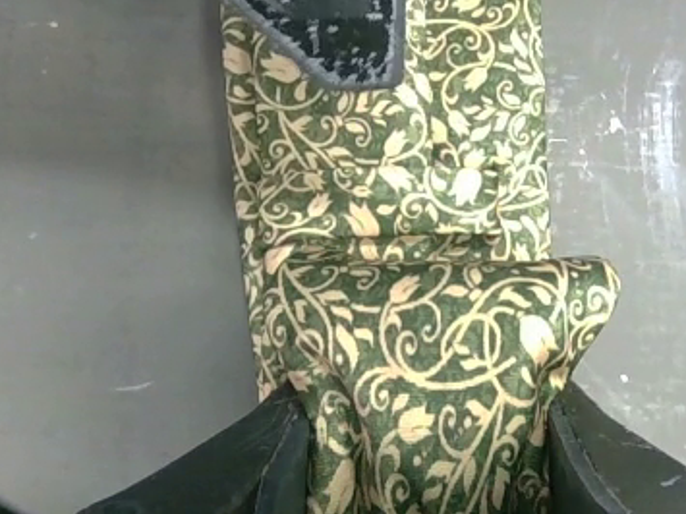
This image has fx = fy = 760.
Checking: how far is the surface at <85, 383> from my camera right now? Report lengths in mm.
159mm

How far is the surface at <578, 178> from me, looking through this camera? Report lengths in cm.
16.0cm

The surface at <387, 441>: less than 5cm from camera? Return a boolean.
false

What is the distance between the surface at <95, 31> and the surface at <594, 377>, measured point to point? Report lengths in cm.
12.9cm

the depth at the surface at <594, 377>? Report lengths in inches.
6.1in

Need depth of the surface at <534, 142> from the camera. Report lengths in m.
0.155m

